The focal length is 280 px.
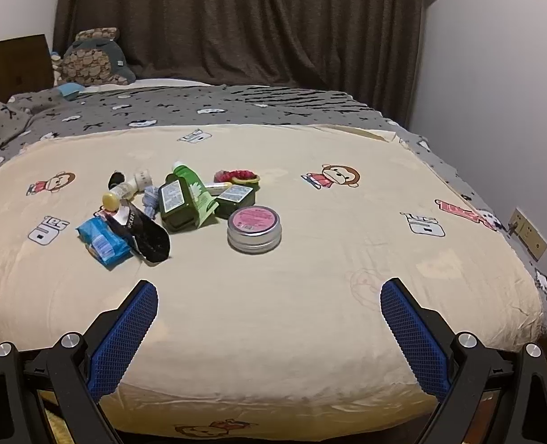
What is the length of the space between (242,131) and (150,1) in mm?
1448

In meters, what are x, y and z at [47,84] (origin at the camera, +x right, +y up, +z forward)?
(-1.430, 0.851, 1.139)

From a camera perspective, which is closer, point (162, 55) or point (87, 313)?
point (87, 313)

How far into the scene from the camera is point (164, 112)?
0.825m

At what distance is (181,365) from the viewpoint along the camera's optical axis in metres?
0.225

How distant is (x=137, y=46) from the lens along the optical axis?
1.380 m

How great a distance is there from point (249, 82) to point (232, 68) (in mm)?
149

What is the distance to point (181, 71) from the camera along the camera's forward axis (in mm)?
1470

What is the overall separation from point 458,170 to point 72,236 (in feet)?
5.868

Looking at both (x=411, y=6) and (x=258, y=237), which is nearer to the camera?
(x=258, y=237)

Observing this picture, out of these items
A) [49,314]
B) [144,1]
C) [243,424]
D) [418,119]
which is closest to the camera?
[49,314]

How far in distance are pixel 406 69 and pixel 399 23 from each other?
0.337 metres

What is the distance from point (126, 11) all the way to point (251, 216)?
6.077ft

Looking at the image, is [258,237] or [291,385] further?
[258,237]

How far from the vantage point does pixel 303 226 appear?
0.388 meters

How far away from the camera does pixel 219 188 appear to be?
17.14 inches

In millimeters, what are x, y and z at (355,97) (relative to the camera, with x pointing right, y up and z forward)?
(554, 824, 1662)

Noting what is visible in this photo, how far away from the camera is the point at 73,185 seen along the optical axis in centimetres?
43.7

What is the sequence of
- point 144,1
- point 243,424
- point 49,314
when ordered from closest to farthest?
point 49,314 < point 243,424 < point 144,1

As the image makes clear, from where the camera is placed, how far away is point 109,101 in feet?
3.345

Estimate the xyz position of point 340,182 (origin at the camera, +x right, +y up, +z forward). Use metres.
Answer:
(0.126, 0.073, 0.504)

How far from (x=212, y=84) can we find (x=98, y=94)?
2.217 feet

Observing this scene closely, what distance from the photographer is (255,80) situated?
58.15 inches
